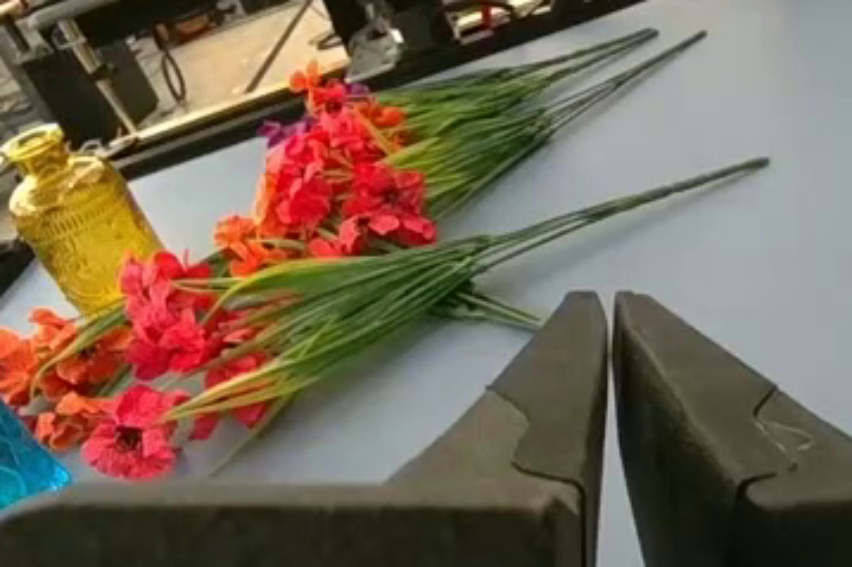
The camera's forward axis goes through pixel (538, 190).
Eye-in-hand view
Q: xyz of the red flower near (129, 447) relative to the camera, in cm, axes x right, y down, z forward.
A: [-18.4, 11.6, 34.3]
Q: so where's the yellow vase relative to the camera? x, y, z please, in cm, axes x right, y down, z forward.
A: [-27.0, 1.9, 45.2]
